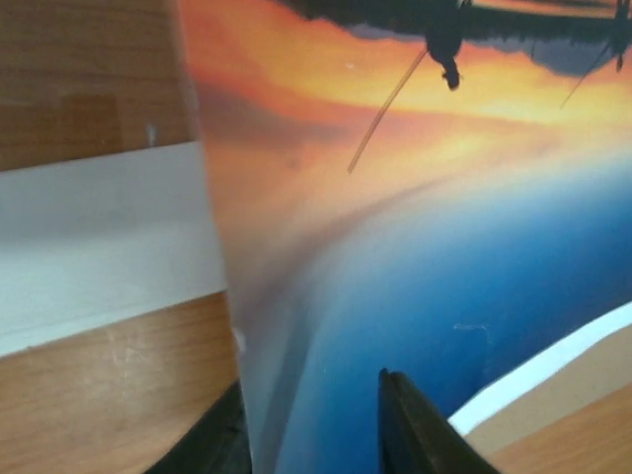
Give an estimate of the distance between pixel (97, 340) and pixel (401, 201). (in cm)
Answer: Estimated: 12 cm.
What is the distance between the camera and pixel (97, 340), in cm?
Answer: 14 cm.
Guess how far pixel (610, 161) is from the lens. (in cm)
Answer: Pixel (610, 161) sits about 23 cm away.
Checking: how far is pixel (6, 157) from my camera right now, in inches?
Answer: That's 5 in.
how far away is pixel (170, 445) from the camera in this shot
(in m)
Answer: I'd say 0.15 m.
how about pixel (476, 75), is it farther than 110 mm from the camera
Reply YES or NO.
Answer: YES
